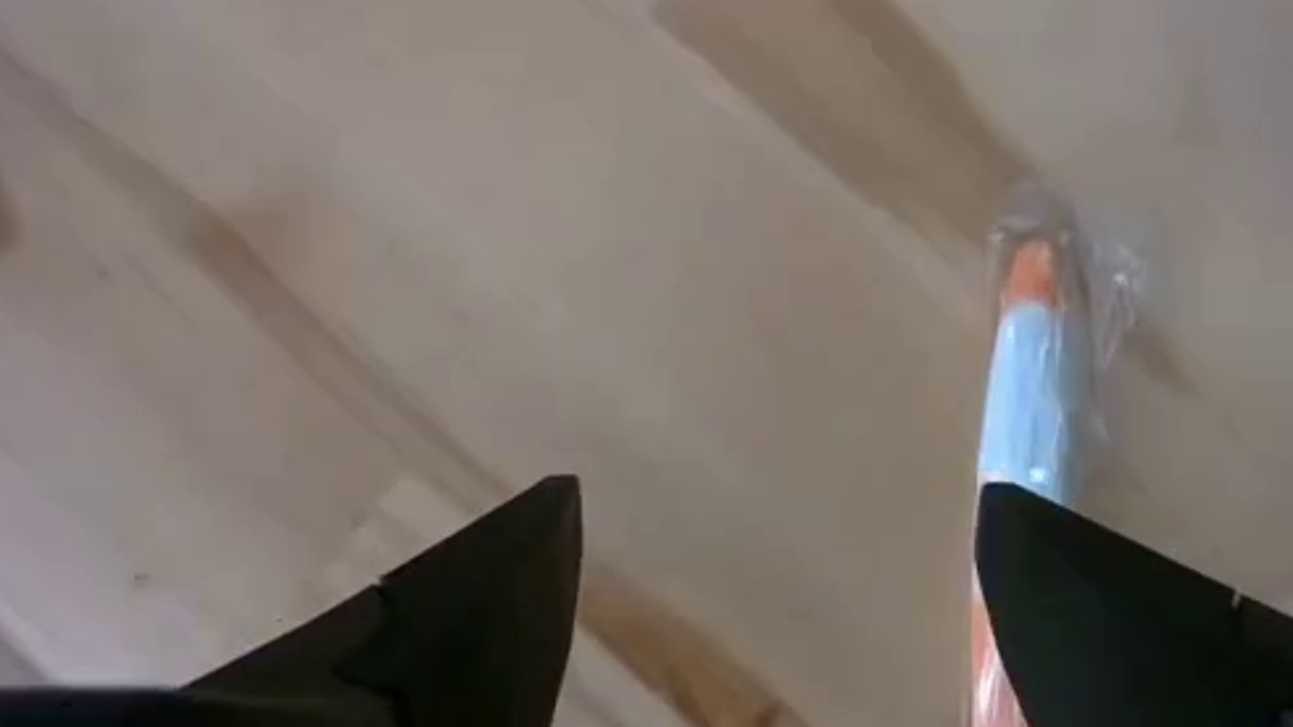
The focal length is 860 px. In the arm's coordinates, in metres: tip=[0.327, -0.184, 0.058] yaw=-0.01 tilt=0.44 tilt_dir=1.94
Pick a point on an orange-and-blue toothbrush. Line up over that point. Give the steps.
Orange-and-blue toothbrush: at (1023, 433)
Spot straight below the gripper: (810, 508)
Error right in the picture ≈ 0.037 m
Error up in the picture ≈ 0.013 m
Picture right, in the arm's axes = (cos(yaw), sin(yaw)) = (cos(-0.01), sin(-0.01)) = (1.000, -0.010)
Picture up, in the arm's axes = (-sin(yaw), cos(yaw)) = (0.010, 1.000)
Move = error right · picture right + error up · picture up = 0.037 · (1.000, -0.010) + 0.013 · (0.010, 1.000) = (0.037, 0.013) m
New position = tip + move = (0.327, -0.184) + (0.037, 0.013) = (0.364, -0.171) m
Distance to move = √(0.037² + 0.013²) = 0.039 m
Already lined up (within 0.02 m)? 0.039 ≥ 0.02, so no
